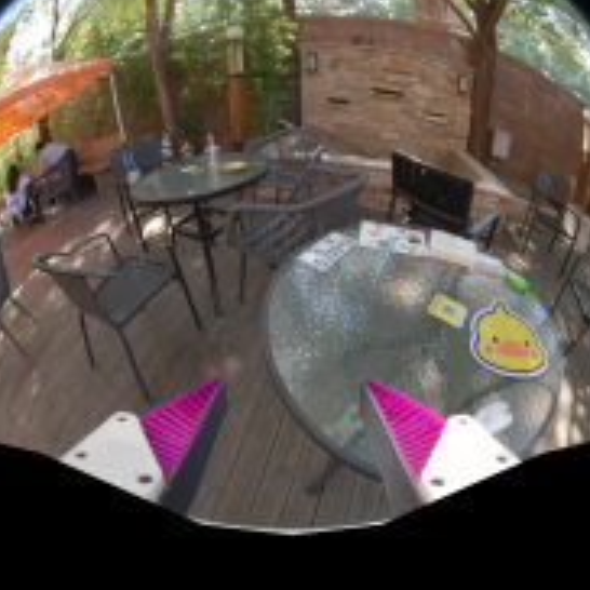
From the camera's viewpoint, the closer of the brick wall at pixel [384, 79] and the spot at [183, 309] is the spot at [183, 309].
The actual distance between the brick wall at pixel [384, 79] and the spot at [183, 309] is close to 392 centimetres.
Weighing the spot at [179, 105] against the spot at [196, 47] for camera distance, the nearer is the spot at [196, 47].
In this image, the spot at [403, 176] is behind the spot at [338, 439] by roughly 86 centimetres.
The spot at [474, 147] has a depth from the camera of 313 centimetres.
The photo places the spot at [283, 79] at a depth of 301 centimetres.
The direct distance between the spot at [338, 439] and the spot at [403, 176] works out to 127 centimetres.
